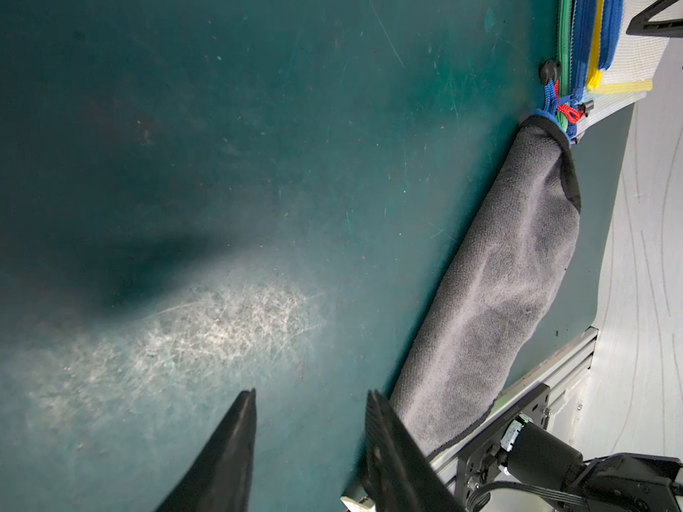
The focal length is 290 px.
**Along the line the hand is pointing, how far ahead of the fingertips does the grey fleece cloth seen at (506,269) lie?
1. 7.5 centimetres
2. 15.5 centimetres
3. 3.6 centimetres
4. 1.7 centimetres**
2

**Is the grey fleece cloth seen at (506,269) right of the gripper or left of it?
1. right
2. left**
1

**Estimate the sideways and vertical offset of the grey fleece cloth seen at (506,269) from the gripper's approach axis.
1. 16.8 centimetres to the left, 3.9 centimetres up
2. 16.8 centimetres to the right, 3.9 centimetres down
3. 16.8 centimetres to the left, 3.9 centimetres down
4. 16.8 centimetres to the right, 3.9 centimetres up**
2

